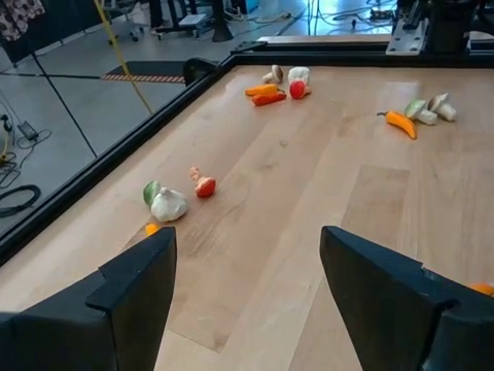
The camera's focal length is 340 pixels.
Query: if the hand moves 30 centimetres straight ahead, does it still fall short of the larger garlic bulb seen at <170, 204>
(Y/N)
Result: N.
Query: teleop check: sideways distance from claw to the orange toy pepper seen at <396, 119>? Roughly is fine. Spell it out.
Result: Twenty-one centimetres to the right.
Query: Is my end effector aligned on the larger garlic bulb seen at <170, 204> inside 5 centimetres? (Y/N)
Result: N.
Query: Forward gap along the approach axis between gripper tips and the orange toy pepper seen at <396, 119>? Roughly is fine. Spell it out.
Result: Thirty-two centimetres.
